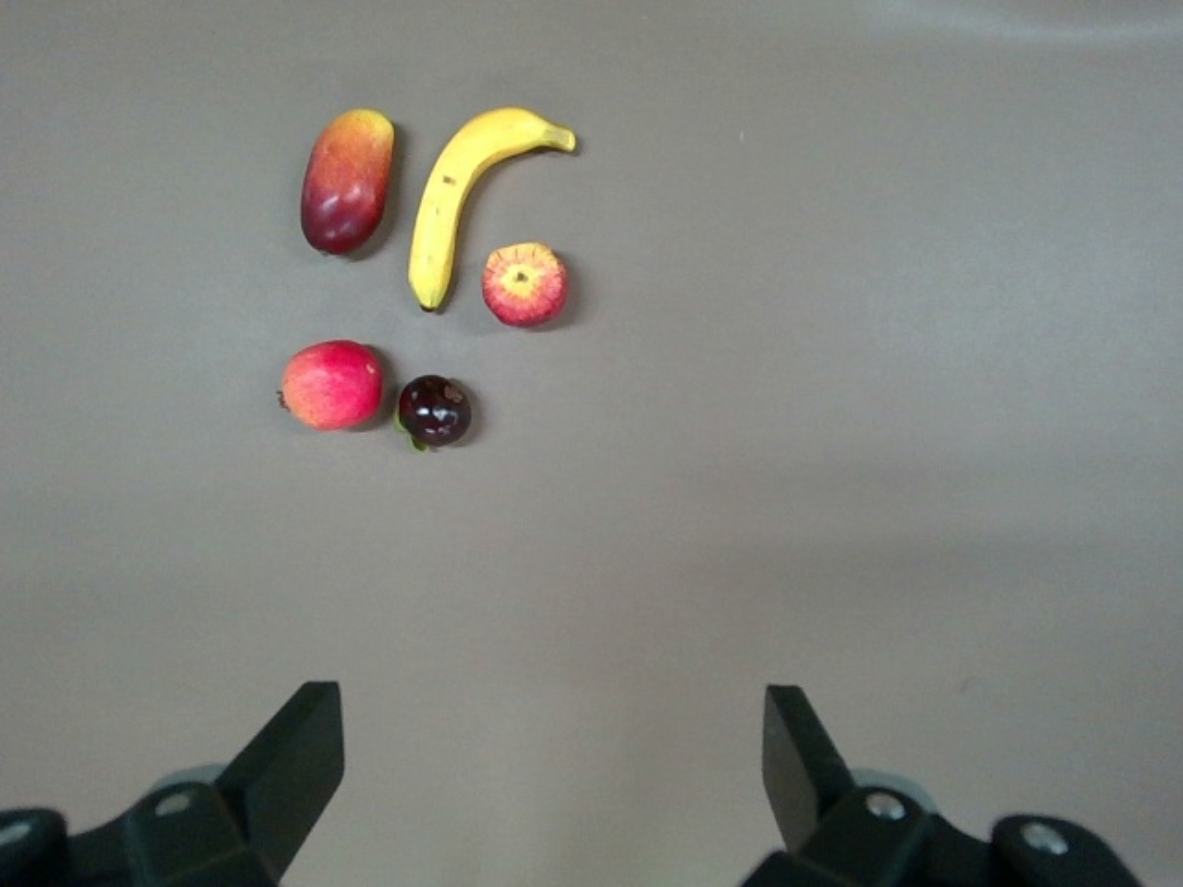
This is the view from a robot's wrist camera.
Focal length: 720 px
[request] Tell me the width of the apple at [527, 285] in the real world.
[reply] Roughly 6.6 cm
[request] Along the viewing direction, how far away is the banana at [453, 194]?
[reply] Roughly 58.7 cm
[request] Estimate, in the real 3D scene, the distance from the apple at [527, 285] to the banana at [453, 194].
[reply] Roughly 10.4 cm
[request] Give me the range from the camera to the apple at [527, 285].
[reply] Roughly 56.6 cm
